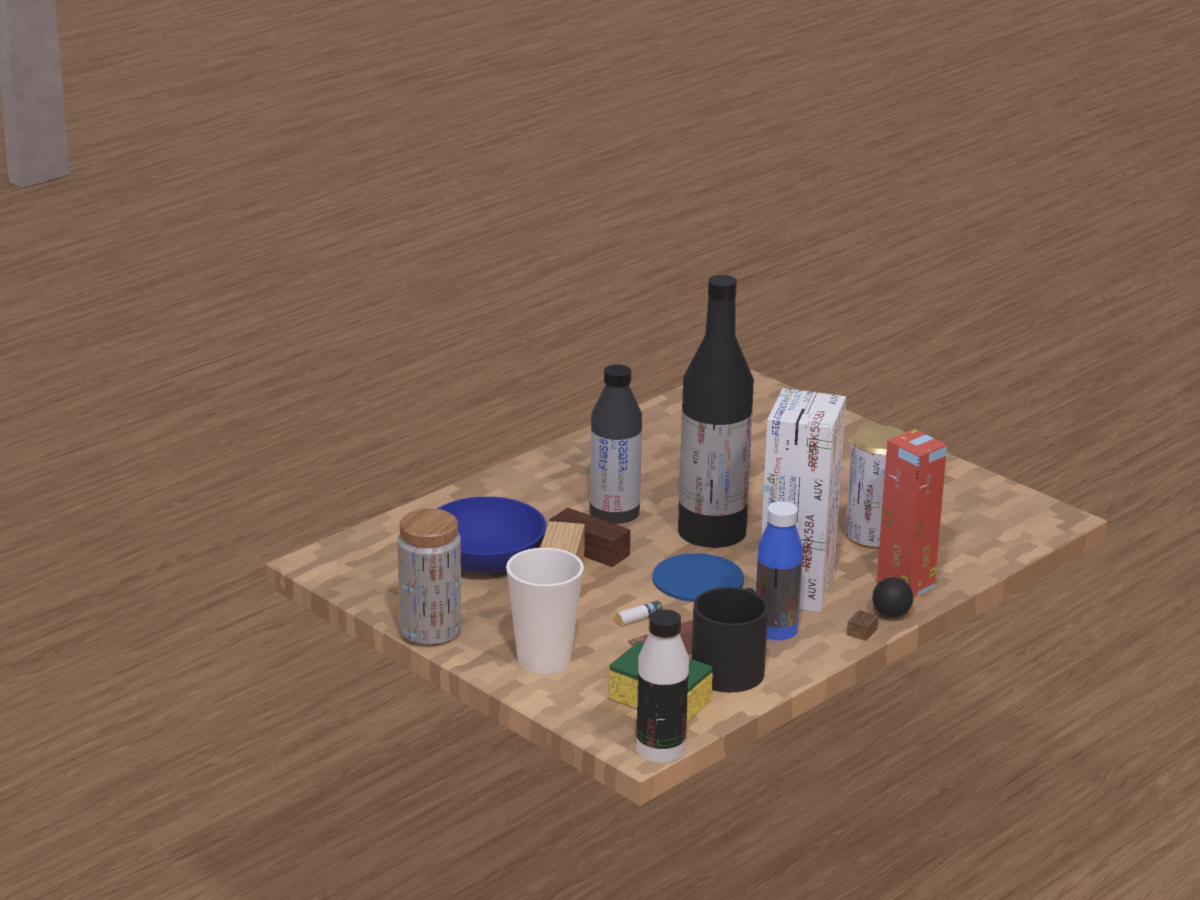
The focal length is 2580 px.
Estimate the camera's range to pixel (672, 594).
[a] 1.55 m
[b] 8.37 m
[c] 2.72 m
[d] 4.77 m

[c] 2.72 m

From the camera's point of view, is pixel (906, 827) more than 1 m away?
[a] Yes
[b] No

[a] Yes

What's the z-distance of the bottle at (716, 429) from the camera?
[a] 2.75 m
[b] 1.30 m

[a] 2.75 m

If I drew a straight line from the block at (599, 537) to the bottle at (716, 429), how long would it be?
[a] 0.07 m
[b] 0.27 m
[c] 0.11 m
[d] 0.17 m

[d] 0.17 m

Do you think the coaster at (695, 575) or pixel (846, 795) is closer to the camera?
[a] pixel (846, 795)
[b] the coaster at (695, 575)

[b] the coaster at (695, 575)

